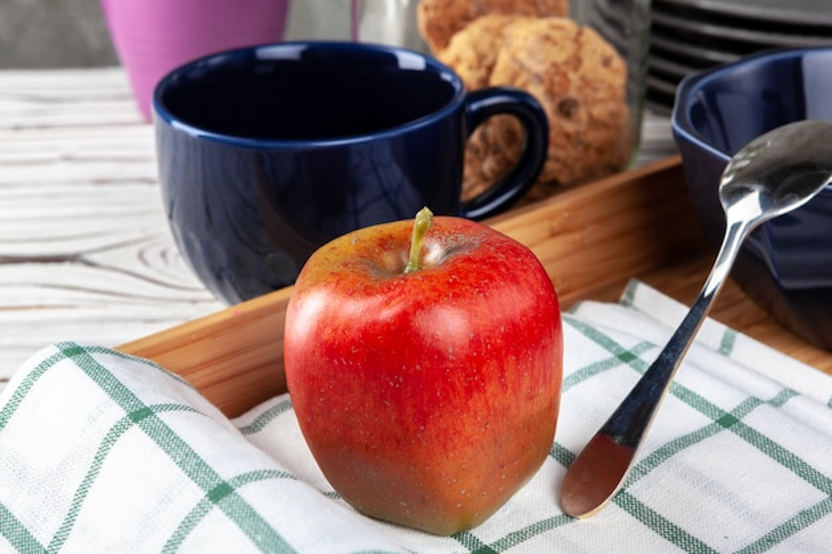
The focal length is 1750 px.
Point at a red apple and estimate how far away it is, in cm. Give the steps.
Location: (425, 368)
Opposite edges: (407, 222), (444, 533)
Size in the image = sqrt((444 - 407)^2 + (533 - 222)^2) = 313 px
Real size: about 8.2 cm
Depth = focal length * real size / size in the image = 1750 * 8.2 / 313 = 45.8 cm
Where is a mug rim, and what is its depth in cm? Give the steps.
Location: (294, 53)
Opposite edges: (153, 101), (464, 85)
Size in the image = sqrt((464 - 153)^2 + (101 - 85)^2) = 311 px
Real size: about 10.8 cm
Depth = focal length * real size / size in the image = 1750 * 10.8 / 311 = 60.8 cm
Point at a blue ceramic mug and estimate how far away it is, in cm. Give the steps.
Location: (318, 153)
Opposite edges: (161, 180), (544, 113)
Size in the image = sqrt((544 - 161)^2 + (180 - 113)^2) = 389 px
Real size: about 12.9 cm
Depth = focal length * real size / size in the image = 1750 * 12.9 / 389 = 58.0 cm
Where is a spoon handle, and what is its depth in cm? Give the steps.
Location: (643, 397)
Opposite edges: (572, 514), (750, 219)
Size in the image = sqrt((750 - 572)^2 + (514 - 219)^2) = 345 px
Real size: about 9.8 cm
Depth = focal length * real size / size in the image = 1750 * 9.8 / 345 = 49.7 cm
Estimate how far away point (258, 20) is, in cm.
78.0
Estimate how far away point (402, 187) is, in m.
0.569
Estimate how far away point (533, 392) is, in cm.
46.6
